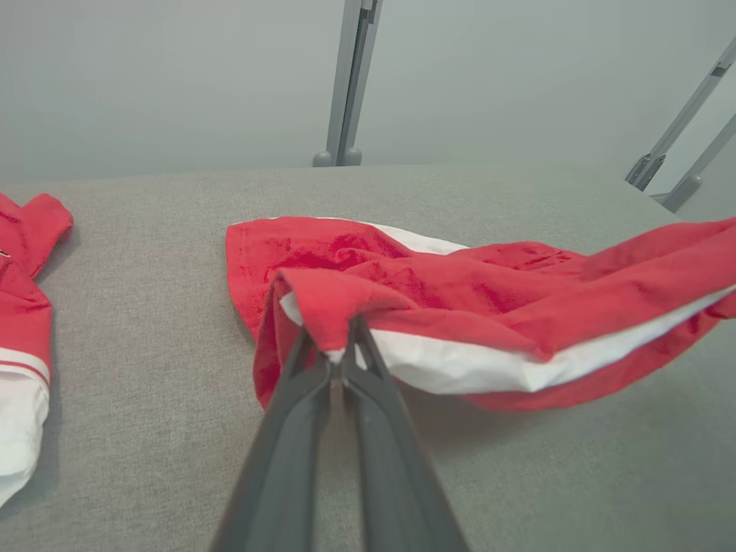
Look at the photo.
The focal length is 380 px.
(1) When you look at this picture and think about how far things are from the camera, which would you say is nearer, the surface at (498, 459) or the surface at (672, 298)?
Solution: The surface at (672, 298).
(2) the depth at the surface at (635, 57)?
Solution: 89.3 cm.
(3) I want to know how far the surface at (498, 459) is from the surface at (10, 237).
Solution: 39.2 cm.
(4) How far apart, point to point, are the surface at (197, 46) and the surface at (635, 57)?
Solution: 94.4 cm.
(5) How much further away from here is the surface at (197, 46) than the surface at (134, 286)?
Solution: 28.3 cm.
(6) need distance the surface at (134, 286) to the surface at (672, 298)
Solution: 33.1 cm.
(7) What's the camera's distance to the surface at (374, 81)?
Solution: 72.6 cm.
